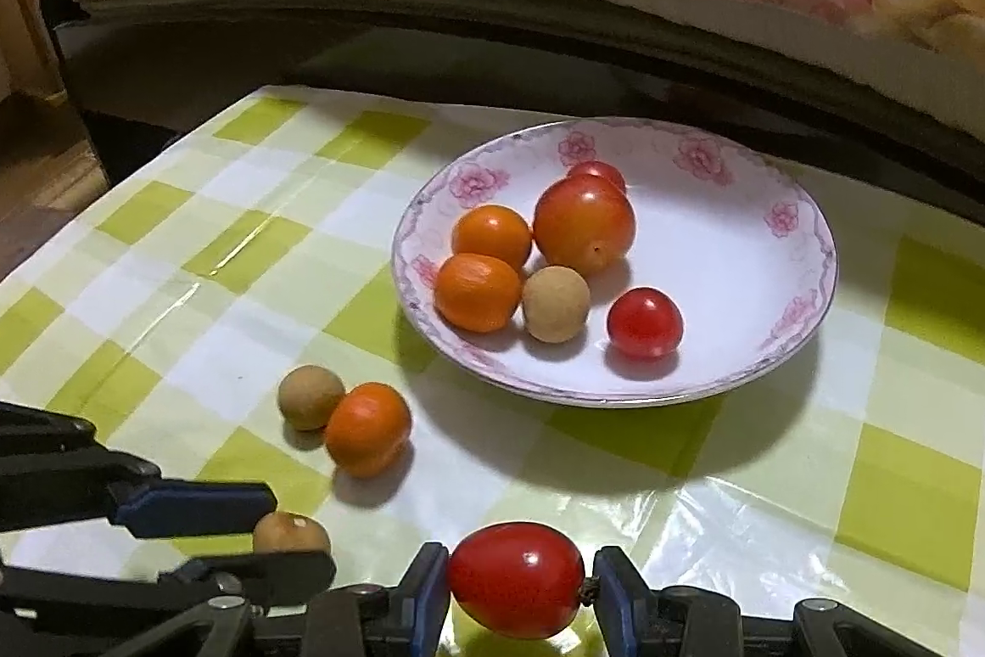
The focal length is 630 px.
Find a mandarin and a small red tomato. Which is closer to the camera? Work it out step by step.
Mandarin: pixel (478, 289), depth ≈ 22.8 cm
Small red tomato: pixel (515, 576), depth ≈ 12.8 cm
Depths: 12.8 < 22.8
Answer: small red tomato
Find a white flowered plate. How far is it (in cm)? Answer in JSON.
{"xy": [732, 239], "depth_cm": 26.8}
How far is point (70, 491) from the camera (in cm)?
14.5
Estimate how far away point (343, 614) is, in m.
0.089
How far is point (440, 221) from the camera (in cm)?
27.3
